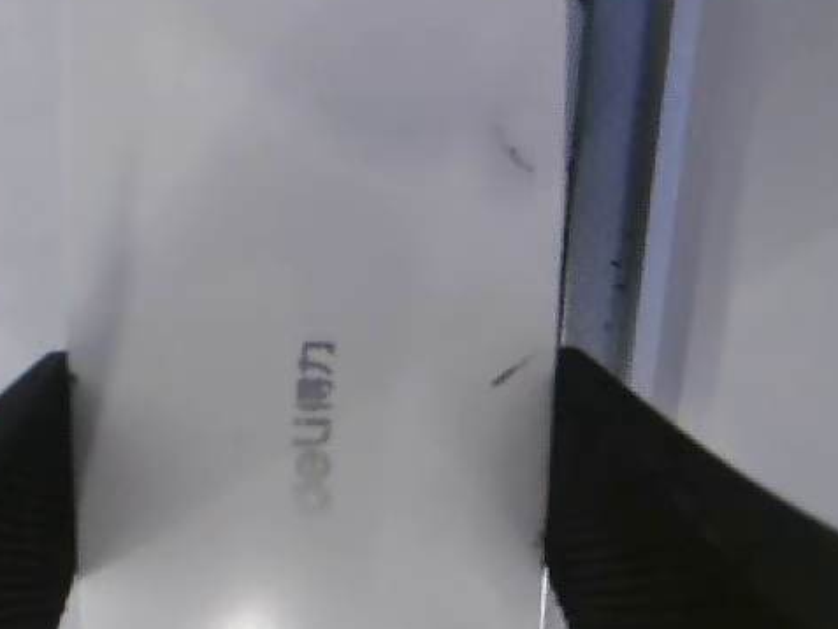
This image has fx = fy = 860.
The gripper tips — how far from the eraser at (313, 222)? Approximately 1.3 in.
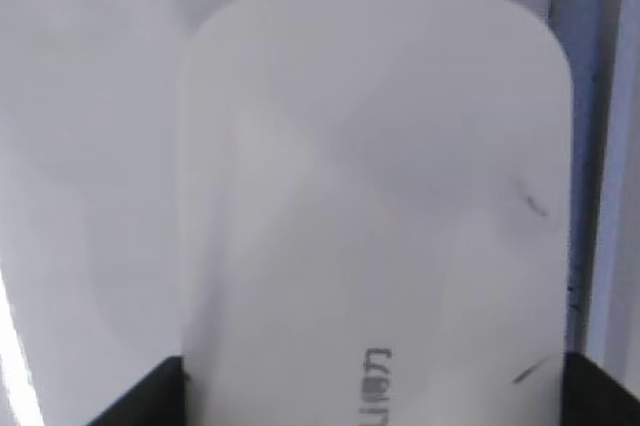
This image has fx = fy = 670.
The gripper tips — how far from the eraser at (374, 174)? Approximately 1.7 in.
